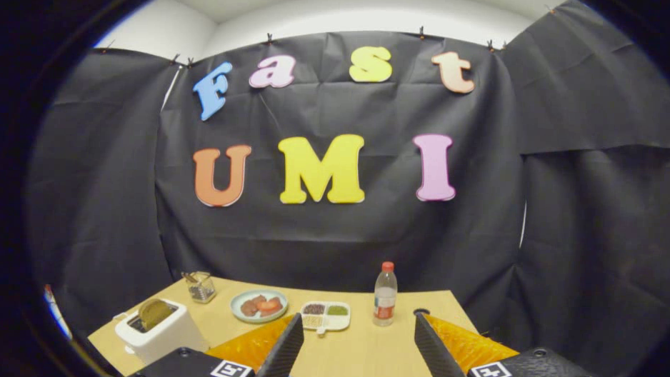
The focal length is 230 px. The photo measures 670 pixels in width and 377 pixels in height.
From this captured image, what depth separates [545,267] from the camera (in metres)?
0.531

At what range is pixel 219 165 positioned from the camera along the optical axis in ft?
3.207

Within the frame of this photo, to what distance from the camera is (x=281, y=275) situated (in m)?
0.927

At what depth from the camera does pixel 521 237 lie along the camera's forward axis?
0.731m

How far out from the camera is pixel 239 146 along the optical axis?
0.971 m

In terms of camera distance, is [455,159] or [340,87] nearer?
[455,159]

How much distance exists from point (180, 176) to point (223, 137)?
1.048 feet

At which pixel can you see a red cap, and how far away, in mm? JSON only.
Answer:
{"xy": [388, 266], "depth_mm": 541}

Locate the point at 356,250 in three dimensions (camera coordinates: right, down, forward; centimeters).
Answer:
(8.2, 28.5, 89.6)

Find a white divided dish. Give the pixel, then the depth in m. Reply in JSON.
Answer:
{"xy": [326, 315], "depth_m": 0.590}

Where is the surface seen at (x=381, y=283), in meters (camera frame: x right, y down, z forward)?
(0.116, 0.282, 0.538)

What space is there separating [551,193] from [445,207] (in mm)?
458

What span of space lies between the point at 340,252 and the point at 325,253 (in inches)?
2.46

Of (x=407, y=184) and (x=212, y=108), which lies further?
(x=212, y=108)

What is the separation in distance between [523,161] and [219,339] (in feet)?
4.367

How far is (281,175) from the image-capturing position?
0.949m

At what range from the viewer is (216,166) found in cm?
97.9

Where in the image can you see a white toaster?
(159, 335)

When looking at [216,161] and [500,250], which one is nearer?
[500,250]

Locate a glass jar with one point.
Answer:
(201, 286)

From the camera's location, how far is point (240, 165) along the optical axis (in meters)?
0.969
